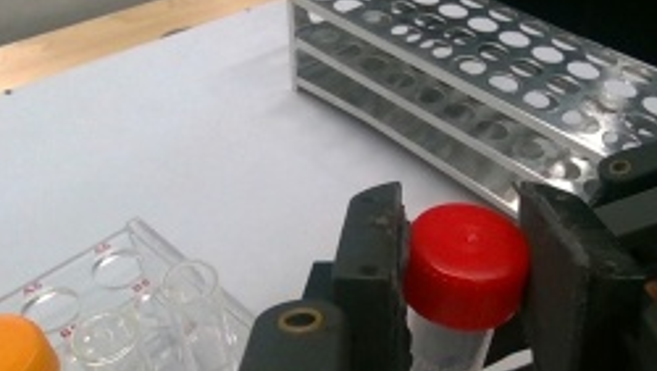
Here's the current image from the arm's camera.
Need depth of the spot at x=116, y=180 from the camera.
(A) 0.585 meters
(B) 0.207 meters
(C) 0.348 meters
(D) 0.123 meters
(C) 0.348 meters
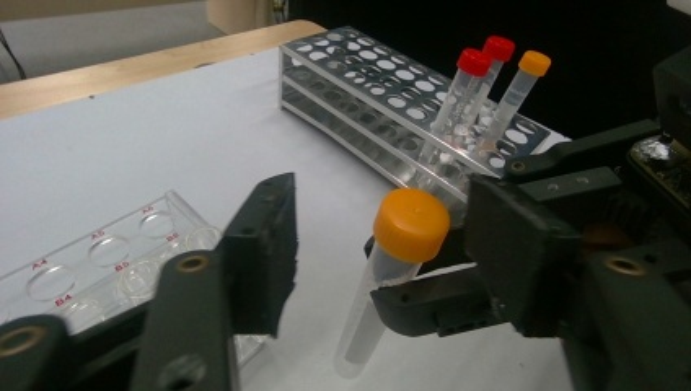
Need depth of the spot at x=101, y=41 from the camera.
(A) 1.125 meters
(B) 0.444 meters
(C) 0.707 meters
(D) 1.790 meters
(D) 1.790 meters
